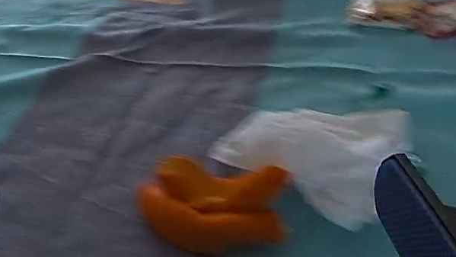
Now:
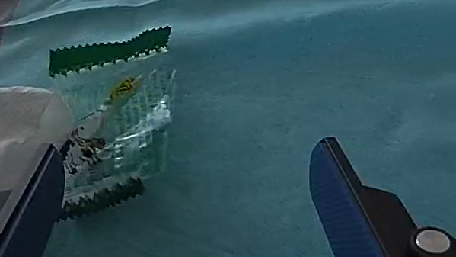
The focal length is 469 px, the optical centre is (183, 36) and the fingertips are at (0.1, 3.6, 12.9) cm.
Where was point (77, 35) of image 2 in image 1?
[330, 82]
